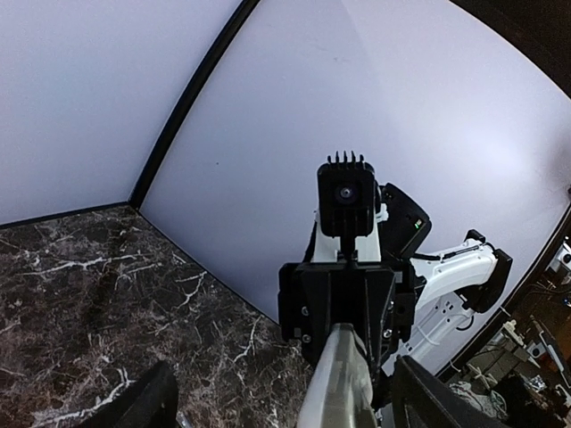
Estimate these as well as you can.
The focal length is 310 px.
The surface at (183, 102) sits 77 cm from the camera.
The estimated depth of the surface at (170, 381) from the camera is 9 cm.
The Euclidean distance from the surface at (403, 291) to the surface at (519, 281) measures 67 cm.
The actual distance between the surface at (170, 381) and the surface at (300, 182) is close to 67 cm.
The depth of the surface at (124, 189) is 79 cm.
Along the optical axis, the surface at (519, 281) is offset behind the surface at (403, 291) by 40 cm.
The surface at (96, 181) has a depth from the camera of 66 cm.
